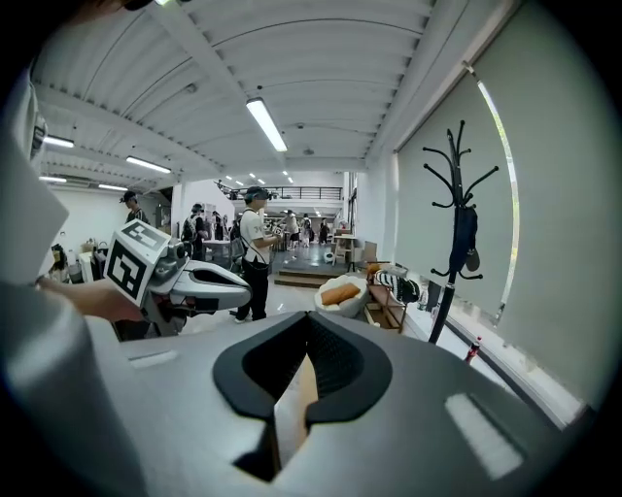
**the point at (x=429, y=219) vs the point at (x=199, y=192), which is further away**
It's the point at (x=199, y=192).

**Is the point at (x=371, y=278) nearer to the camera than the point at (x=296, y=171), or the other way round?**
The point at (x=371, y=278), I think.

**How much distance lies between the point at (x=296, y=171) and the point at (x=429, y=219), point to point (cm)? Roughly is fine.**
The distance is about 307 cm.

